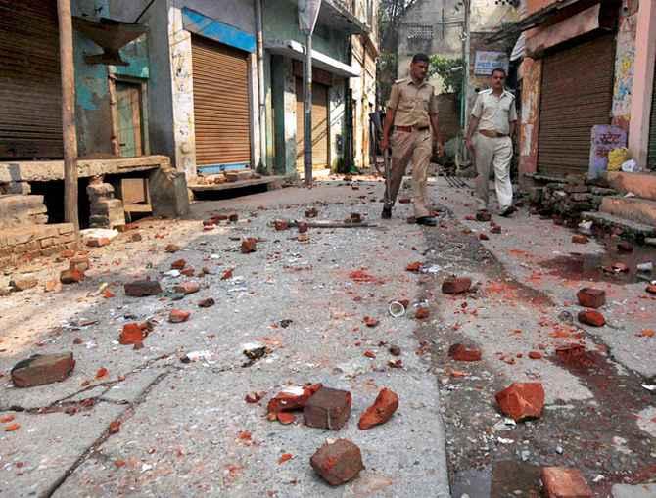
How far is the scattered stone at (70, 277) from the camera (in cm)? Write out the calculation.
Edge pixels: (59, 277), (84, 277)
Physical span: about 18.5 cm
Apparent span = 84 - 59 = 25 px
Focal length: about 550 px
Distance = focal length * physical span / apparent span = 550 * 18.5 / 25 = 407.0 cm
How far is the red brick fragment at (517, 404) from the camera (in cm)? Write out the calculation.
Edge pixels: (495, 401), (544, 401)
Physical span: about 18.5 cm
Apparent span = 544 - 495 = 49 px
Distance = focal length * physical span / apparent span = 550 * 18.5 / 49 = 207.7 cm
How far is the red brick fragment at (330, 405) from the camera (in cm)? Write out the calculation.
Edge pixels: (303, 408), (351, 408)
Physical span: about 17.2 cm
Apparent span = 351 - 303 = 48 px
Distance = focal length * physical span / apparent span = 550 * 17.2 / 48 = 197.1 cm
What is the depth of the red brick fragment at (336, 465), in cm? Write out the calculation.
Edge pixels: (309, 463), (363, 463)
Physical span: about 16.2 cm
Apparent span = 363 - 309 = 54 px
Distance = focal length * physical span / apparent span = 550 * 16.2 / 54 = 165.0 cm
